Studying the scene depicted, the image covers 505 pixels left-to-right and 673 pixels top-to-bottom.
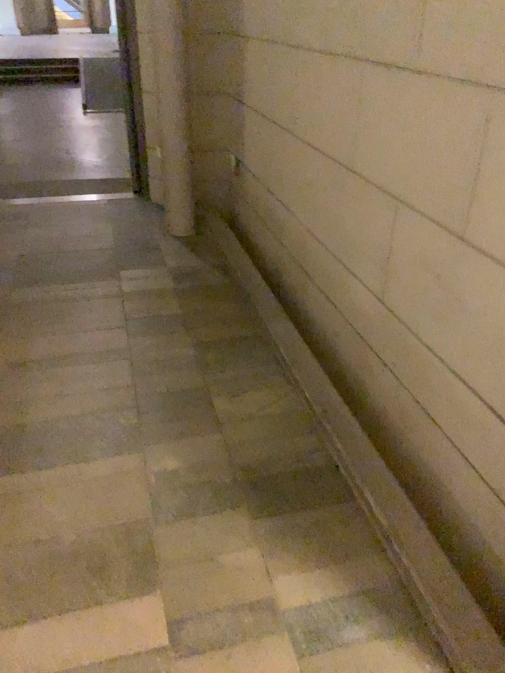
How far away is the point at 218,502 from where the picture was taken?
185cm

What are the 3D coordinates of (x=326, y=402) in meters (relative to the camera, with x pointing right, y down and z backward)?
(0.30, 0.29, -2.22)

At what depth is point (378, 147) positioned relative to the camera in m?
2.00

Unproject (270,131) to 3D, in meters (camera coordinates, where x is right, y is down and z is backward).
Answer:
(0.11, -1.14, -3.24)

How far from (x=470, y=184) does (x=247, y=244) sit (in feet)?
8.39

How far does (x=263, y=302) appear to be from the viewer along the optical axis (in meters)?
2.98

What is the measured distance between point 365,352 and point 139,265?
172cm

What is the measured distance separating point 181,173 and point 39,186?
1705 mm

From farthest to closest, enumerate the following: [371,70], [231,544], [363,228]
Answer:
[363,228] > [371,70] > [231,544]

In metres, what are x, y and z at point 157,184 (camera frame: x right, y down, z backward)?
(-0.74, -1.14, -4.41)

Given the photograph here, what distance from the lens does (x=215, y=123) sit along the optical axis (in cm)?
423

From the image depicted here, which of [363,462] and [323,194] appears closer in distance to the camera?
[363,462]

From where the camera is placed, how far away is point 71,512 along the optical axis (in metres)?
1.80

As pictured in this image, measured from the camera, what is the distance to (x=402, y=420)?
210 centimetres

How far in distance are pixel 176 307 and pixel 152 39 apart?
2141 mm

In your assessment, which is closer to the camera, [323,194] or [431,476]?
[431,476]

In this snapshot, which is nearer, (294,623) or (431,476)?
(294,623)

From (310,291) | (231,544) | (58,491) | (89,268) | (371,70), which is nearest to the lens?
(231,544)

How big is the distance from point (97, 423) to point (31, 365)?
553mm

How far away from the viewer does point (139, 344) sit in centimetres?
269

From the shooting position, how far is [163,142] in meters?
4.04

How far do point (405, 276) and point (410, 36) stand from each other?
29.6 inches

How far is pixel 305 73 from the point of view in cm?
261
